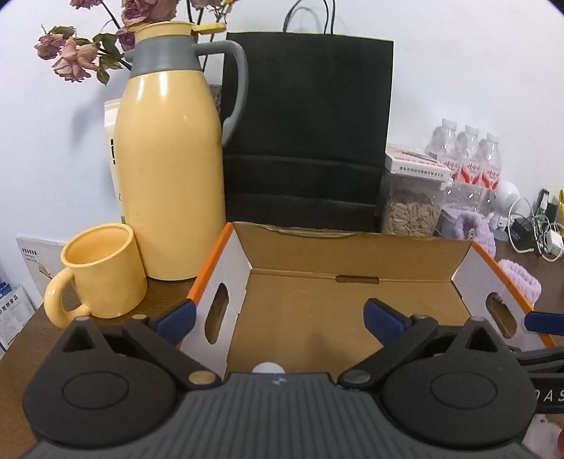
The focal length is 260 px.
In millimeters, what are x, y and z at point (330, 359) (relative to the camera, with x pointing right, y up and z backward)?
(47, -117, -227)

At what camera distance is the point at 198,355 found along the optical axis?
17.4 cm

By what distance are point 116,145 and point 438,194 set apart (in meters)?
0.458

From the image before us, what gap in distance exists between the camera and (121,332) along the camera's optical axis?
81 millimetres

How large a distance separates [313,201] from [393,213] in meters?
0.134

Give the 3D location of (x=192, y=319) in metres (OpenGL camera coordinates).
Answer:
(-0.047, -0.045, -0.132)

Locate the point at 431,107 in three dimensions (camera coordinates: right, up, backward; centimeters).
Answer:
(30.2, 25.7, -41.8)

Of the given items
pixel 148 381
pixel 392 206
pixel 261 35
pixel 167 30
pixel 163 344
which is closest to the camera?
pixel 148 381

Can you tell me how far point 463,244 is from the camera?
0.966 ft

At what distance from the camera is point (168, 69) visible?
0.223 m

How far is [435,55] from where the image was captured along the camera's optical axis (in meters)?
0.363

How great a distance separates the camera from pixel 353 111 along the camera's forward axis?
342 millimetres

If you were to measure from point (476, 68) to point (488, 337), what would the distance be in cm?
59.2

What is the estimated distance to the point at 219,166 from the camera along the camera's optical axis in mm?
309

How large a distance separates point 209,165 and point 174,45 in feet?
0.490

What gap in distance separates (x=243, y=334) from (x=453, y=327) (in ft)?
0.672

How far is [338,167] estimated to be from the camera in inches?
15.13

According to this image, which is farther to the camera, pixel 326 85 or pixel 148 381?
pixel 326 85

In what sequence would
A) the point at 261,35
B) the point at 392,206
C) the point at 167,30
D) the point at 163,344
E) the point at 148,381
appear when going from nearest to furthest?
the point at 148,381, the point at 163,344, the point at 167,30, the point at 261,35, the point at 392,206

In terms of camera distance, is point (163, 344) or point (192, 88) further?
point (192, 88)

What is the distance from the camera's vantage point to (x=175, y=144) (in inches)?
9.75

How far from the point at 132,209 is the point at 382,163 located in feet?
1.147

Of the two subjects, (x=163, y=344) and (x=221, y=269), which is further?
(x=221, y=269)
